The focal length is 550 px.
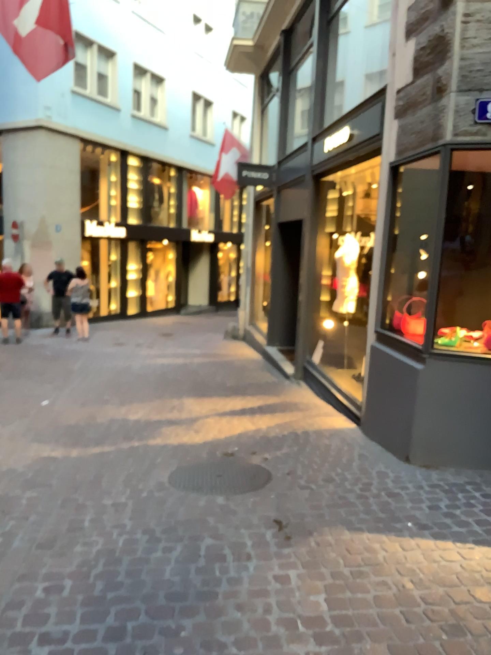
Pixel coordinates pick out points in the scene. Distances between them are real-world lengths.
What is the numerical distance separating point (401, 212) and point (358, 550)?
121 inches

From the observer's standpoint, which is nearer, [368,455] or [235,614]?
[235,614]

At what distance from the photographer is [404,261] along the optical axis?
4832mm

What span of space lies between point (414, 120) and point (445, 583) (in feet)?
10.8

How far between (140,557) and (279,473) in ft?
4.60

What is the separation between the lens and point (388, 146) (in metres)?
4.55

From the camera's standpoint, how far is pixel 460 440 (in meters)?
3.87

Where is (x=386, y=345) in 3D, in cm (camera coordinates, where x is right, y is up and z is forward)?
(115, -20, 450)

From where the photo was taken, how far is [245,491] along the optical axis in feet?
11.3

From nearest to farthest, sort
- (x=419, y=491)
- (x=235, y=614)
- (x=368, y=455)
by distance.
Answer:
(x=235, y=614), (x=419, y=491), (x=368, y=455)

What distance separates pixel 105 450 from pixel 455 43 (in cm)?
378

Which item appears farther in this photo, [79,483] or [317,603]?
[79,483]

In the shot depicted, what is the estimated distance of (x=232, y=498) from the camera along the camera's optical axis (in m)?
3.31

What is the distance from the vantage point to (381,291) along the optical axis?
16.2ft

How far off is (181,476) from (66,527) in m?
0.96

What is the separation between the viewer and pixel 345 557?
260cm

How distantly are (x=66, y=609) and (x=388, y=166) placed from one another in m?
3.89

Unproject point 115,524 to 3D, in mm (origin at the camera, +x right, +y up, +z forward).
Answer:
(-683, -1078, 2922)

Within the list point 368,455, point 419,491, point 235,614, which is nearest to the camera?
point 235,614

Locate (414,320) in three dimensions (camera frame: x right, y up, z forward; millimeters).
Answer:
(1401, 4, 4566)

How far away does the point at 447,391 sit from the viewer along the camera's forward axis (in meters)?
3.91

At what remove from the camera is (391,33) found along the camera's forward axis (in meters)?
4.47
